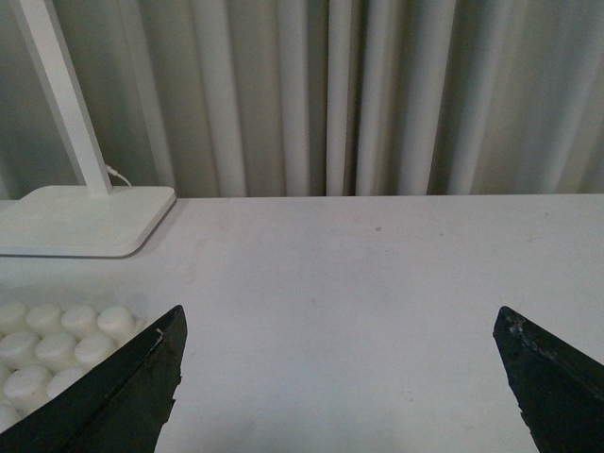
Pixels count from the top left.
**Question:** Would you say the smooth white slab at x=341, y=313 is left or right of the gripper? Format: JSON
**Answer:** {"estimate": "right"}

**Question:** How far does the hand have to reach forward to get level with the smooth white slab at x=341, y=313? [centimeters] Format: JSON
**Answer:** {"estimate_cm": 18.2}

